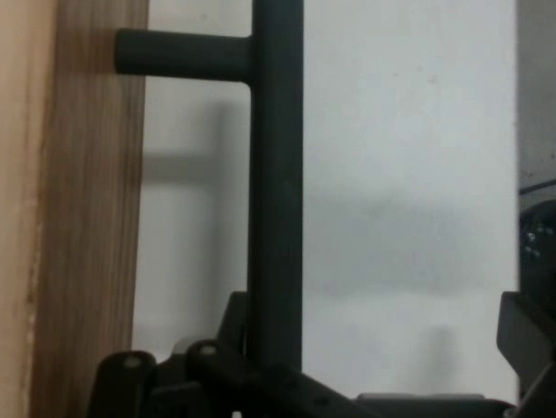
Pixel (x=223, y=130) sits 236 mm from the camera.
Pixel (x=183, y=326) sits 225 mm from the camera.
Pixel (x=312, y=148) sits 239 mm from the camera.
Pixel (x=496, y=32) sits 251 mm from the camera.
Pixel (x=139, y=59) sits 147 mm from the camera.
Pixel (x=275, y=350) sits 136 mm from the camera.
